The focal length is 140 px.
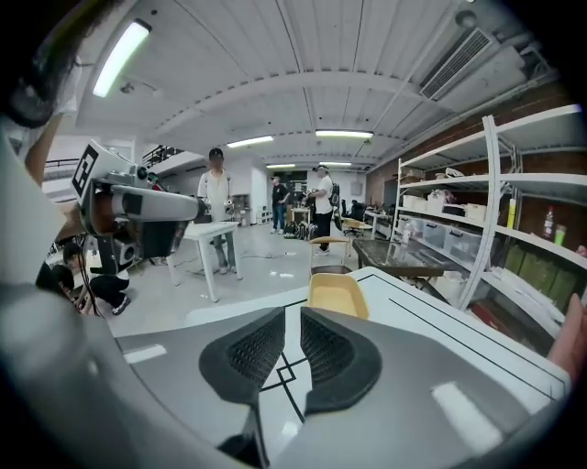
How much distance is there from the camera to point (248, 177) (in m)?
4.98

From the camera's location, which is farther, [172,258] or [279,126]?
[279,126]

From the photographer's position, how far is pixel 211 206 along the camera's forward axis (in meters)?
1.62

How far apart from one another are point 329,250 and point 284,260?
1082 millimetres

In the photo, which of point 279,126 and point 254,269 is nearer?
point 254,269

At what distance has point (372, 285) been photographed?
1.279ft

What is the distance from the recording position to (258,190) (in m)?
5.45

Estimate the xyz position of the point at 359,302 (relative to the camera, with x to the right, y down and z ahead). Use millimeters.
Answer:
(149, 145, 280)

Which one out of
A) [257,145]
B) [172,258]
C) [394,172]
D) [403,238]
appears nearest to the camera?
[403,238]

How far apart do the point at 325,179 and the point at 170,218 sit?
2.51m

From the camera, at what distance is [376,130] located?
263.5 cm

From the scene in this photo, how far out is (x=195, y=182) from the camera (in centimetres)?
480.7

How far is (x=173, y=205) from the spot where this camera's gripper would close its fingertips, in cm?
14.4

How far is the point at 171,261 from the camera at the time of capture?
56.32 inches

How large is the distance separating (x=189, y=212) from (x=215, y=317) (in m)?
0.25

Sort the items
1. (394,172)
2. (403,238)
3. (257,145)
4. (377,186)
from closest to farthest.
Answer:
1. (403,238)
2. (394,172)
3. (257,145)
4. (377,186)

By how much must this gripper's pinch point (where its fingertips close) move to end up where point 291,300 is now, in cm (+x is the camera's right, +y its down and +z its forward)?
(0.3, 10.3, 22.3)

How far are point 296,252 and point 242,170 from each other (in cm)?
416.0

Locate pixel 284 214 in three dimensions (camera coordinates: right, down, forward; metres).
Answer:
(-0.261, -0.770, 4.365)

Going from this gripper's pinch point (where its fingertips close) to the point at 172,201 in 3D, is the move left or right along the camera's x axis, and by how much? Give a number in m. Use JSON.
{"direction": "left", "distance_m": 0.115}

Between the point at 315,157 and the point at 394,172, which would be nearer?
the point at 394,172

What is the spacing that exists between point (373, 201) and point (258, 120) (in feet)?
16.20

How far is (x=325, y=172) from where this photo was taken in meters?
2.30

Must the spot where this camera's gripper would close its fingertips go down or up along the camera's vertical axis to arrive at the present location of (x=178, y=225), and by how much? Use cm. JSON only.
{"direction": "up", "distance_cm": 6.9}

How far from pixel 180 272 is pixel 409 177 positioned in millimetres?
4293

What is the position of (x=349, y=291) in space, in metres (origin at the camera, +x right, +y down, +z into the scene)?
(0.152, 0.141, 0.341)

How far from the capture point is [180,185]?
4852 millimetres
